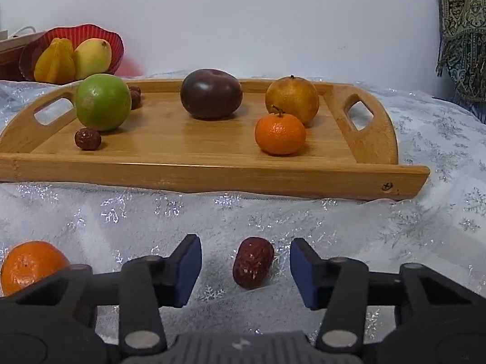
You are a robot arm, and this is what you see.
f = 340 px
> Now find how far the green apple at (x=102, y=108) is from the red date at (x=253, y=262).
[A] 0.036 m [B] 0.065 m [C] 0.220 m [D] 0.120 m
[C] 0.220 m
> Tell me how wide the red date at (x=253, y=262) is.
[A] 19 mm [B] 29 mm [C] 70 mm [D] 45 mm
[A] 19 mm
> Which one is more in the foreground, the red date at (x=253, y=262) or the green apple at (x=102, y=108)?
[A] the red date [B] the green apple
[A] the red date
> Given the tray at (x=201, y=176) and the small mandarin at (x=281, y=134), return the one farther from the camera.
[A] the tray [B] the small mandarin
[B] the small mandarin
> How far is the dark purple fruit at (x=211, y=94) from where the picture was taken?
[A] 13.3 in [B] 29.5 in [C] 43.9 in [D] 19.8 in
[A] 13.3 in
